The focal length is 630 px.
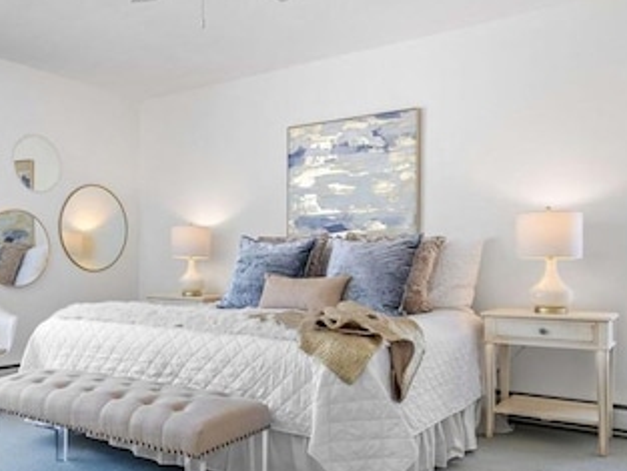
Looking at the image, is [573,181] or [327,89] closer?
[573,181]

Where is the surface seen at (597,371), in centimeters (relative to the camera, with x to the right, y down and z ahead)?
(151, 74, 366)

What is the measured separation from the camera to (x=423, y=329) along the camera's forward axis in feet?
10.5

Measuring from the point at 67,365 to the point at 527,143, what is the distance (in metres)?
3.13

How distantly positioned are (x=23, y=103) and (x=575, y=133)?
4010 millimetres

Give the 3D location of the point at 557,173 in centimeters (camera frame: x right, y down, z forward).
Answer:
(148, -38, 421)

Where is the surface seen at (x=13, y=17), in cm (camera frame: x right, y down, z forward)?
(-195, -141, 393)

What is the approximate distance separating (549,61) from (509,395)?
6.88 feet

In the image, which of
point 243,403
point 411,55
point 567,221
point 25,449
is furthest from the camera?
point 411,55

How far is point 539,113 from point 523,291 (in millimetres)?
1128

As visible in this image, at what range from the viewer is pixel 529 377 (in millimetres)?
4147

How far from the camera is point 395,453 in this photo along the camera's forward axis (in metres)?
2.53

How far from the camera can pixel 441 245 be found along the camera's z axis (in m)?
4.26

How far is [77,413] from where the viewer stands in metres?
2.34

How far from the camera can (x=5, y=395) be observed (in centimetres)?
255

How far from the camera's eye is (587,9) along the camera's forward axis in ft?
13.7

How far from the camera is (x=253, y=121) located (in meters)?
5.37

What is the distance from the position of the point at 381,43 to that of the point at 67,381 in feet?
10.9

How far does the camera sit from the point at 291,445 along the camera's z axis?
2597 millimetres

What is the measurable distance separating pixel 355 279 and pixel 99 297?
281cm

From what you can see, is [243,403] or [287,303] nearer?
[243,403]

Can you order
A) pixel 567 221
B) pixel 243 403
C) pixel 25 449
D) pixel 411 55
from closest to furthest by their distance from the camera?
pixel 243 403
pixel 25 449
pixel 567 221
pixel 411 55

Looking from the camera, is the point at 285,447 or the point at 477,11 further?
the point at 477,11
